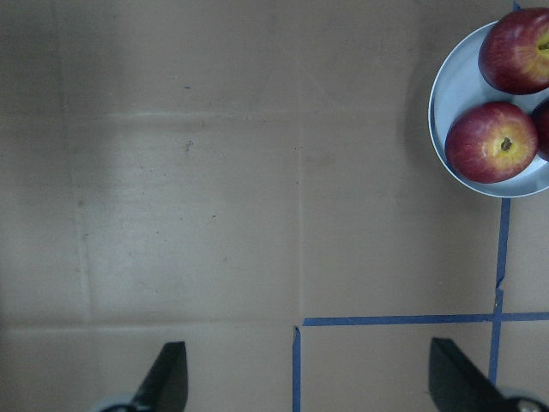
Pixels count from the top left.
the surface at (x=480, y=252) z distance from camera ... 45.6 centimetres
the surface at (x=166, y=117) camera depth ... 42.8 centimetres
distance camera to the surface at (x=126, y=156) ... 43.5 centimetres
